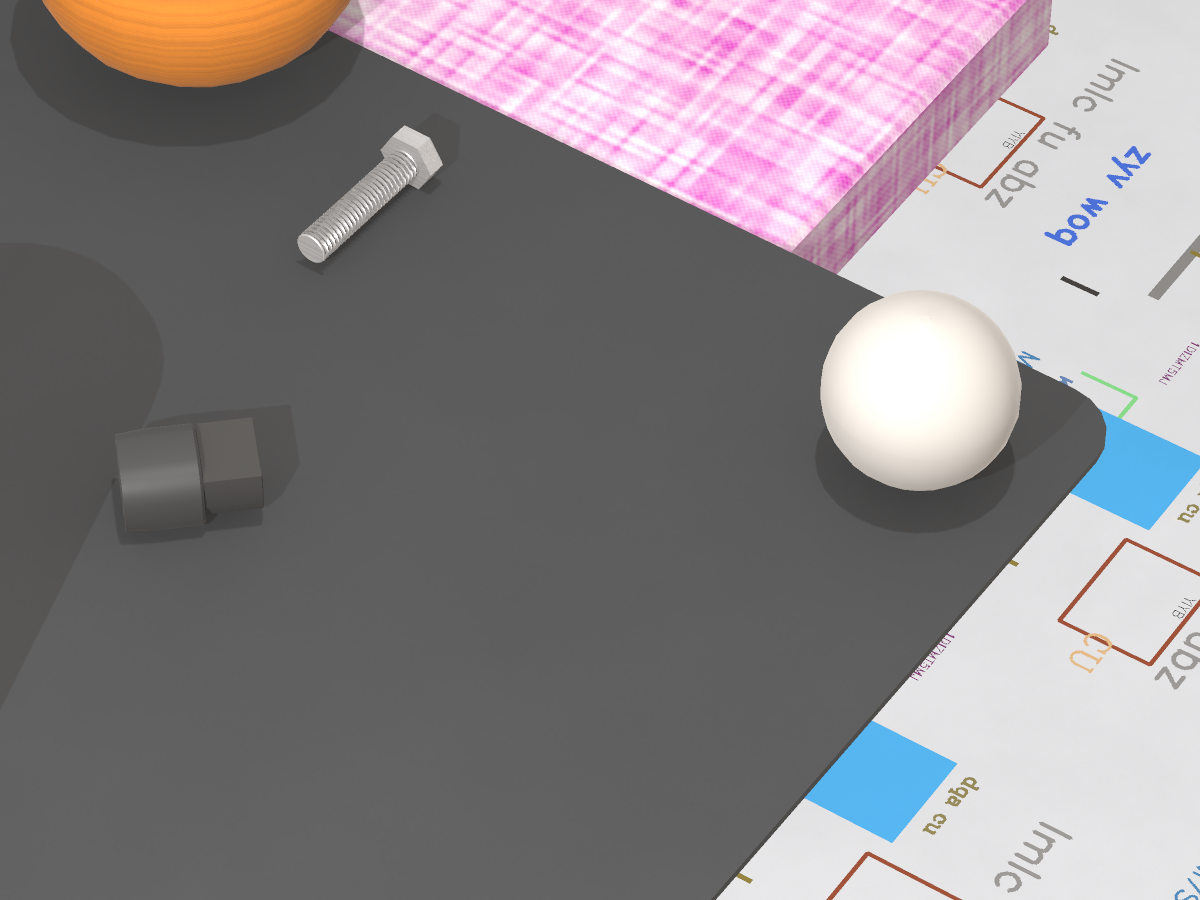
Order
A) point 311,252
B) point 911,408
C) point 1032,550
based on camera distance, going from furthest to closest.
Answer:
point 1032,550, point 311,252, point 911,408

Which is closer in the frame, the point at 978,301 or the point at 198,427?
the point at 198,427

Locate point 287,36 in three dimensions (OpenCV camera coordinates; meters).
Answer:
(-0.071, -0.093, 1.161)

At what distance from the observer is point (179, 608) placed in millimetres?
1080

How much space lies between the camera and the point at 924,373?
1074mm

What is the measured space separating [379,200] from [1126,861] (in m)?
0.829

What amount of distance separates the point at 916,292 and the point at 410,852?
16.5 cm

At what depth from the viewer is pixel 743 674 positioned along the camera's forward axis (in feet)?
3.505

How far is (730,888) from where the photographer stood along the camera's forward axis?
1.910 m

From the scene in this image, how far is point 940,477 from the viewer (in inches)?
42.73

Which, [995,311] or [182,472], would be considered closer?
[182,472]

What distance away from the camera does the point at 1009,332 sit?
2.112 metres

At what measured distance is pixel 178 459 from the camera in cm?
108.6

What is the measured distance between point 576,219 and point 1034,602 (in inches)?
34.33

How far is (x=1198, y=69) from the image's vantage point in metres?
2.223

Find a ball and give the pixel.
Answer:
(920, 390)

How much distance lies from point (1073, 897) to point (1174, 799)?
0.063 metres

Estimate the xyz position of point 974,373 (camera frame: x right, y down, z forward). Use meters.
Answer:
(0.078, -0.016, 1.077)
